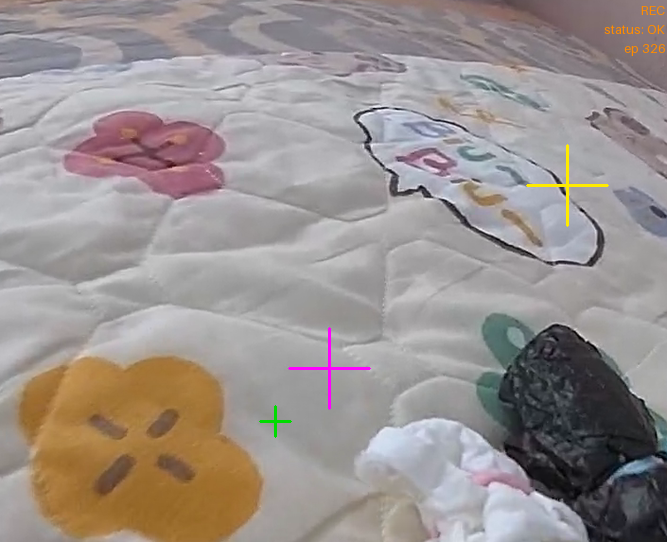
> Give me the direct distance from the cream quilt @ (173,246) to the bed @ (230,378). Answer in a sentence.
My estimate is 0.074 metres.
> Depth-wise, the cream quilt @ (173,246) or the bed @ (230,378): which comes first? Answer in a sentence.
The bed is nearer.
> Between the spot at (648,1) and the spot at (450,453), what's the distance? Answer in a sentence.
My estimate is 1.856 metres.
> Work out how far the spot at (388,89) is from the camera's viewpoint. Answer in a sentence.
I'd say 0.489 metres.
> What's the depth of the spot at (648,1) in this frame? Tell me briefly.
Close to 1.462 metres.
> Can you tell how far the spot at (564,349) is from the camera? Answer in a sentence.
I'd say 0.194 metres.
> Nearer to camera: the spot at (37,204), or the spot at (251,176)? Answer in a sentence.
The spot at (37,204) is closest.
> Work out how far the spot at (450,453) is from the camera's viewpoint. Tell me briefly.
0.134 metres from the camera.
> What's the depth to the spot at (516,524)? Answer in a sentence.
The depth is 0.111 metres.
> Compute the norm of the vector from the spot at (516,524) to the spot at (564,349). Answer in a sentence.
That's roughly 0.097 metres.
